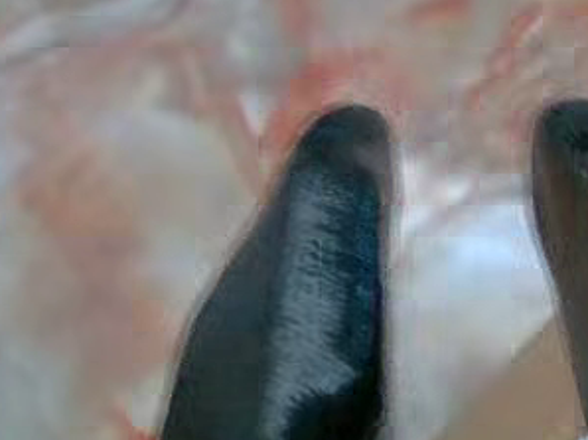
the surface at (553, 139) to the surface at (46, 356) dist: 0.143 m
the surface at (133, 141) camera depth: 0.280 m
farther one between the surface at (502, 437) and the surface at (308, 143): The surface at (502, 437)
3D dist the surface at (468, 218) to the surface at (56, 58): 0.261 m
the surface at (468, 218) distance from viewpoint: 0.184 m
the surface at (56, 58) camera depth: 0.384 m
